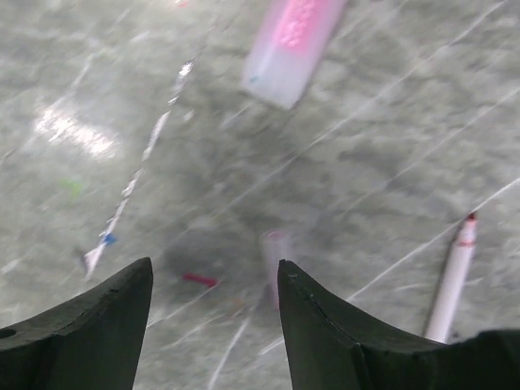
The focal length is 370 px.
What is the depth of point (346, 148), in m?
0.156
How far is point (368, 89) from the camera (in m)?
0.147
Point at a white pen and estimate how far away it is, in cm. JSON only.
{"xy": [460, 257], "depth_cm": 17.6}
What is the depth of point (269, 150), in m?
0.153
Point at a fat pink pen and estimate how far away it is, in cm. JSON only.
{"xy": [292, 37], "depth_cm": 12.6}
